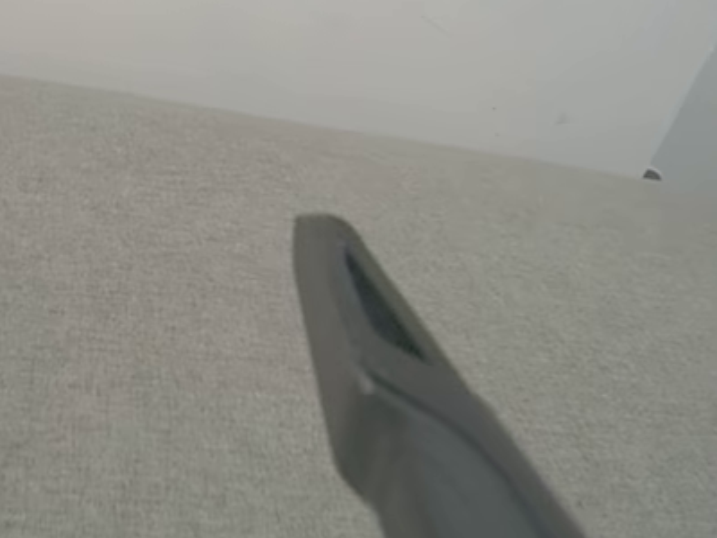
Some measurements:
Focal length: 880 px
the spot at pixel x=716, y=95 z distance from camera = 778 millimetres
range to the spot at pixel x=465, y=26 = 689 millimetres
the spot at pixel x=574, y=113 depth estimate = 765 millimetres
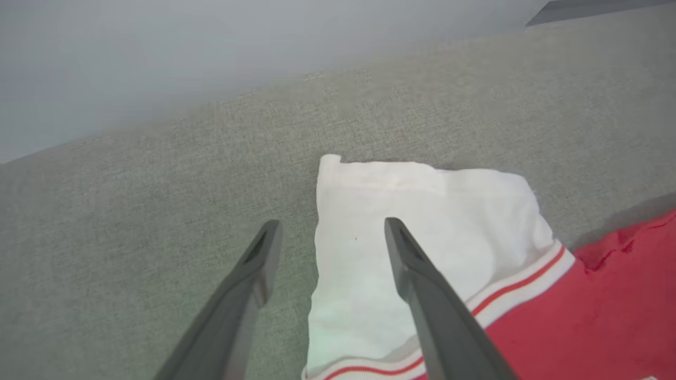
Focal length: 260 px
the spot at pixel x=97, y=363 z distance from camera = 143 millimetres
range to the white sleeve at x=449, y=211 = 166 millimetres
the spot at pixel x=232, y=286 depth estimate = 72 millimetres
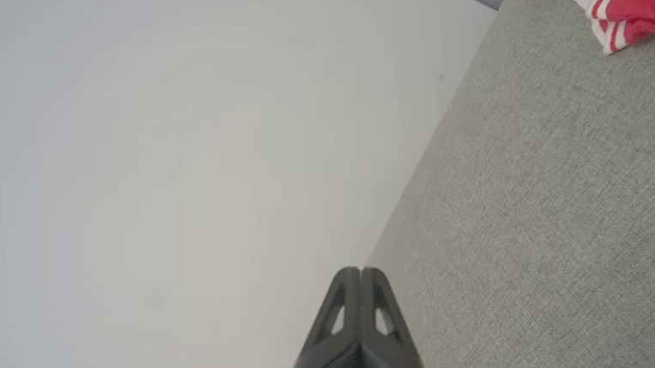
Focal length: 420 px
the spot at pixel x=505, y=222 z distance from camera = 235 millimetres
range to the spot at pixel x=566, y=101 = 221 millimetres
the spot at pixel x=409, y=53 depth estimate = 544 millimetres
